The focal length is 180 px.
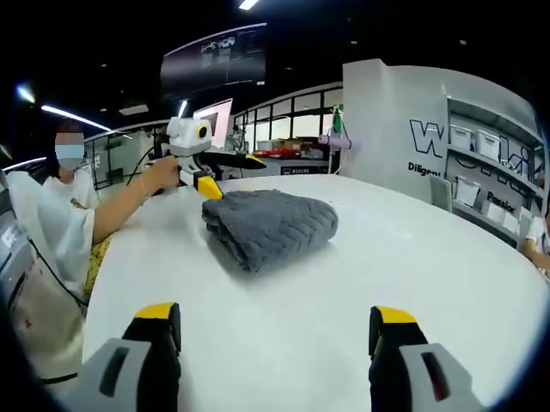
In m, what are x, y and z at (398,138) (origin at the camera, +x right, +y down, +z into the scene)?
(1.702, -1.144, 1.883)

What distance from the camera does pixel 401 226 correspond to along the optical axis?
1.305ft

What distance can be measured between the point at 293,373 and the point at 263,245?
0.498ft

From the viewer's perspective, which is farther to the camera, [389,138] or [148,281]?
[389,138]

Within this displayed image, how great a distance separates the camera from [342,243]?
1.032 ft

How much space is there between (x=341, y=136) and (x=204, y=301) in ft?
8.357

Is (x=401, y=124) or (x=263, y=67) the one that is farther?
(x=401, y=124)

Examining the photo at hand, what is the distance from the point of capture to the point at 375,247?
30.1 cm

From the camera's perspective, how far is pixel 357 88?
6.594 feet

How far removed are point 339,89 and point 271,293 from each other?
155.68 inches

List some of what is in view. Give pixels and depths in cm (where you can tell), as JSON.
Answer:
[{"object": "table", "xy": [412, 257], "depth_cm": 26.3}, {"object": "person", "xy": [64, 206]}, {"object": "towel", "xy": [271, 221], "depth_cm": 24.3}]

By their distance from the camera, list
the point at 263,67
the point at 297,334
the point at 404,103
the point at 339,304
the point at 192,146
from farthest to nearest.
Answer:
1. the point at 404,103
2. the point at 263,67
3. the point at 192,146
4. the point at 339,304
5. the point at 297,334

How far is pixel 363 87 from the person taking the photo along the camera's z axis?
6.329 ft

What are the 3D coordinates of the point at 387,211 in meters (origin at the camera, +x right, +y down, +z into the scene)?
(0.361, -0.030, 0.504)

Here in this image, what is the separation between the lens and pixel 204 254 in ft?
0.873

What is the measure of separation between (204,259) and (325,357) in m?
0.211

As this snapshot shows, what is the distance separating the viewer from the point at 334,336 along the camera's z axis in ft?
0.474

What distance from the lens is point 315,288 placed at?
20.9 centimetres
